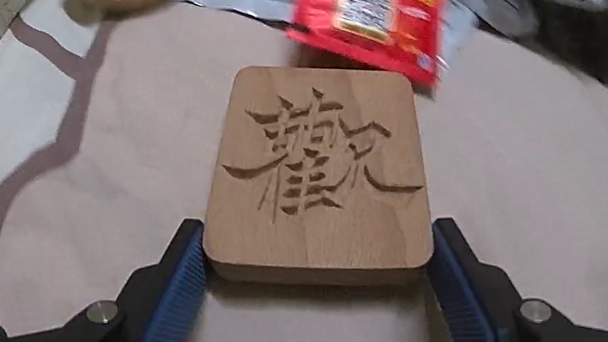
**Question:** Please work out how wide the square wooden coaster is. Answer in a sentence.
**Answer:** The breadth of the square wooden coaster is about 6.1 centimetres.

**Question:** The square wooden coaster and the red packet: which of them is farther from the lens? Answer in a sentence.
**Answer:** Measured from the camera, the farther of the square wooden coaster and the red packet is the red packet.

